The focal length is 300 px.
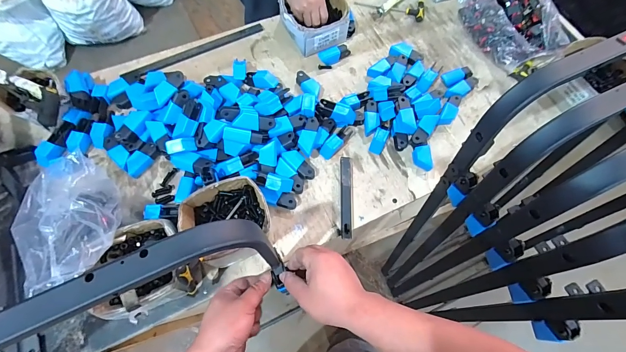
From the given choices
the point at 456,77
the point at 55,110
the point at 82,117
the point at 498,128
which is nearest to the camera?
the point at 498,128

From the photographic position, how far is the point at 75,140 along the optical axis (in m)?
0.653

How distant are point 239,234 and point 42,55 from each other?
2092 millimetres

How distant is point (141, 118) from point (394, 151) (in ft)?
1.881

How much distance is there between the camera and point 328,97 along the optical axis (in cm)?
76.2

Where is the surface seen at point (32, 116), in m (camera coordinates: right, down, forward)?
(-0.586, -0.123, 0.625)

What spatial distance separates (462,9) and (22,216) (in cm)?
116.3

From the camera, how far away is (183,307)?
1.863 ft

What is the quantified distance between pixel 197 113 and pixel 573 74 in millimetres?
639

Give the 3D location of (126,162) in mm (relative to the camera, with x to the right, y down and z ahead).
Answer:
(-397, -29, 638)

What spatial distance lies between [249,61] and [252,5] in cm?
51.3

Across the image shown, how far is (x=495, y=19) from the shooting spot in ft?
2.714

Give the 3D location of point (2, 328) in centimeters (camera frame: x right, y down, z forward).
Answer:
(-27.6, 13.5, 26.6)

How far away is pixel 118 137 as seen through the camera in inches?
25.04

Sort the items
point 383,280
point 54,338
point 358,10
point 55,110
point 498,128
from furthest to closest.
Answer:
point 383,280, point 358,10, point 55,110, point 54,338, point 498,128

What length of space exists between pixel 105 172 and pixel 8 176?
0.196 meters

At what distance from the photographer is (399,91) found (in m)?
0.740

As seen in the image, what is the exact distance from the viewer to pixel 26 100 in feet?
1.999

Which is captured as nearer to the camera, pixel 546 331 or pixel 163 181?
pixel 546 331

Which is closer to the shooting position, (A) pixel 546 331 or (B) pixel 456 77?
(A) pixel 546 331

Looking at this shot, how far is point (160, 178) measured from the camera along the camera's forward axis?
666mm

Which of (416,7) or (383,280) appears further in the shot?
(383,280)

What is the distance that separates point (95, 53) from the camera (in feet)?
6.126
